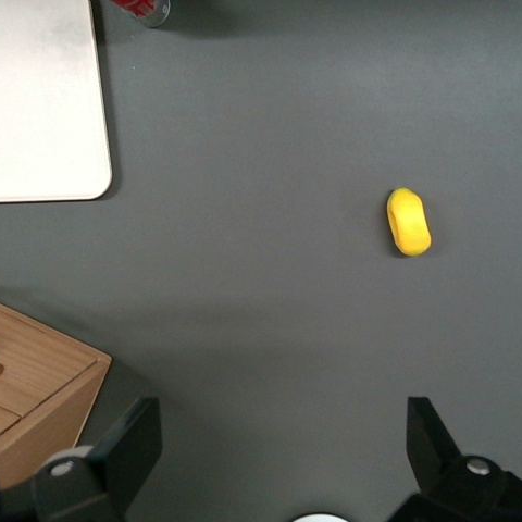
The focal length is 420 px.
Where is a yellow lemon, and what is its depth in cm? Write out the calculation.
Pixel: (409, 221)
Endpoints: (399, 187), (416, 256)
Apparent span = √((416 - 399)² + (256 - 187)²) = 71 px
Actual span ≈ 8.9 cm
Distance = focal length · actual span / apparent span = 420 · 8.9 / 71 = 52.6 cm
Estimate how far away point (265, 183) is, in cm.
54.5
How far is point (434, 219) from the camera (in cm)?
55.3
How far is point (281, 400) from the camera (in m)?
0.61
